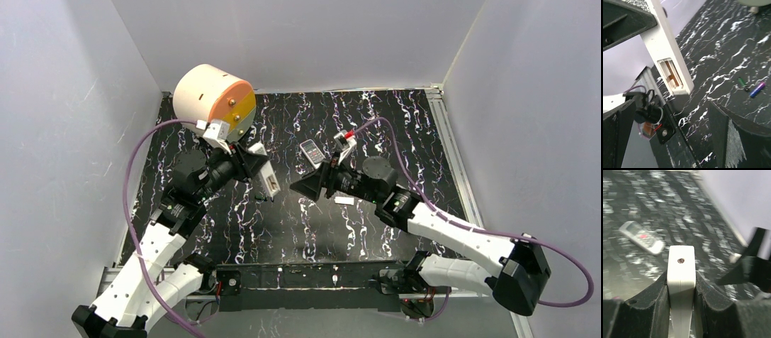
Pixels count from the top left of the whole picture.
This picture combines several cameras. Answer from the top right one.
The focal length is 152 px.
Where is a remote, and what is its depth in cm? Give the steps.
Pixel: (665, 45)
Endpoints: (649, 54), (676, 43)
Size in the image = sqrt((676 - 649)**2 + (54 - 43)**2) = 29 px
Real size ~ 3.8 cm
Distance from the camera = focal length * real size / size in the image = 152 * 3.8 / 29 = 19.9 cm
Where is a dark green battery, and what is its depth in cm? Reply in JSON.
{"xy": [742, 82], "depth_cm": 38.9}
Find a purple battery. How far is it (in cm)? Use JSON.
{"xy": [757, 89], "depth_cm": 35.3}
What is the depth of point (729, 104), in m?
0.393
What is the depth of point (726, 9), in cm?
55.7
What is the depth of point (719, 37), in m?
0.523
